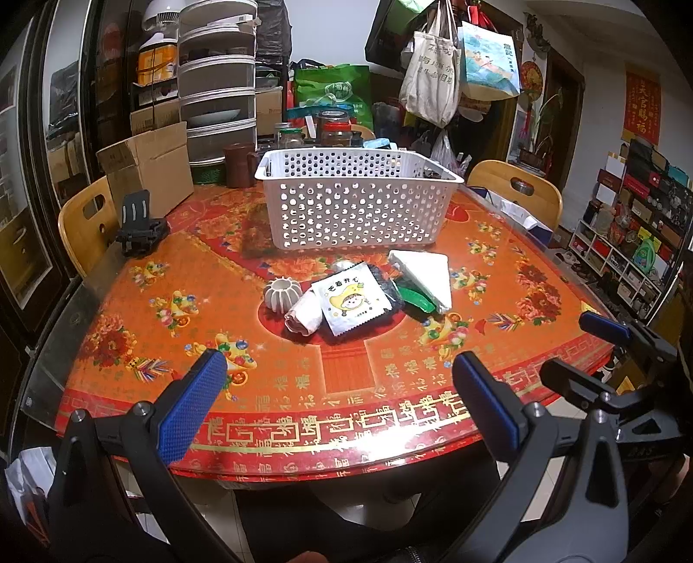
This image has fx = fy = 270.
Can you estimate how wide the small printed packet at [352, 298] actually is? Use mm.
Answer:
64
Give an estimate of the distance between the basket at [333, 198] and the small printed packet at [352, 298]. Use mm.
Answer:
141
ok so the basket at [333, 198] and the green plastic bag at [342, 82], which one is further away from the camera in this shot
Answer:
green plastic bag
